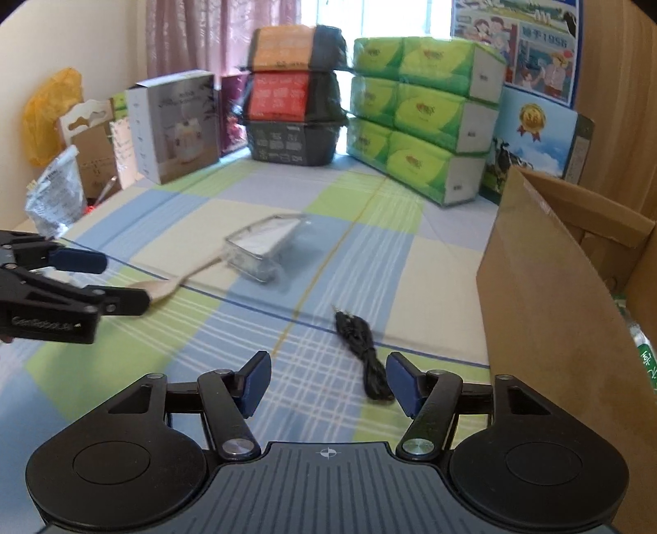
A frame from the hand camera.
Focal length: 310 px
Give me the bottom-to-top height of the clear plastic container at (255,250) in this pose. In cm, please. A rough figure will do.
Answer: Approximately 4 cm
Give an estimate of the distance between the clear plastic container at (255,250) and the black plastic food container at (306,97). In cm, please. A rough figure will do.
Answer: Approximately 32 cm
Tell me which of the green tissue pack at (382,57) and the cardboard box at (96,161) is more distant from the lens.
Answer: The cardboard box
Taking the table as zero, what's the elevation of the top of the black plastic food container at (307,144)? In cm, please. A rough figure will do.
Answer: Approximately 7 cm
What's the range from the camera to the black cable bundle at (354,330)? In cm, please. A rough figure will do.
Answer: Approximately 23 cm
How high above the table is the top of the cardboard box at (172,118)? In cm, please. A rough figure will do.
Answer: Approximately 18 cm
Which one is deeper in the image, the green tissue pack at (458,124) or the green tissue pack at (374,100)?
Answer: The green tissue pack at (374,100)
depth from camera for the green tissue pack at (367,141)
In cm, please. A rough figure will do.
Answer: Approximately 51 cm
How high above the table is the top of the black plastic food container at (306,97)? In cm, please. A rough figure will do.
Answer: Approximately 16 cm
